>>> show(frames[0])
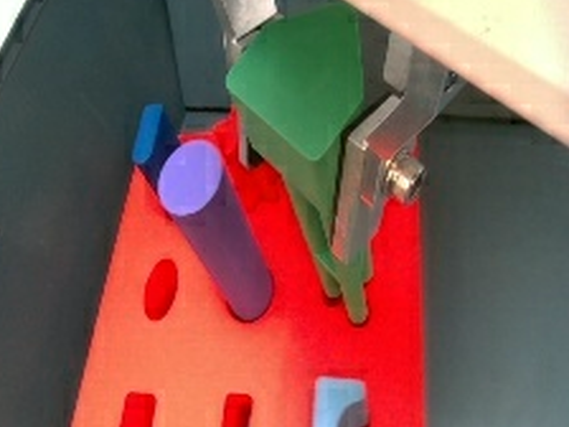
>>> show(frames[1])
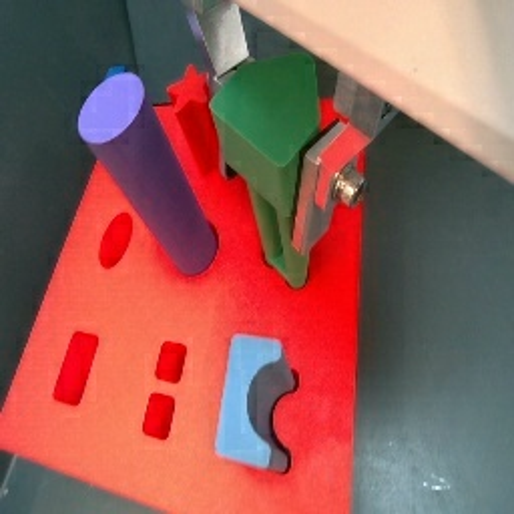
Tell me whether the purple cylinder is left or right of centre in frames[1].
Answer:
left
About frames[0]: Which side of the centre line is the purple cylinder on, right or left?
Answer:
left
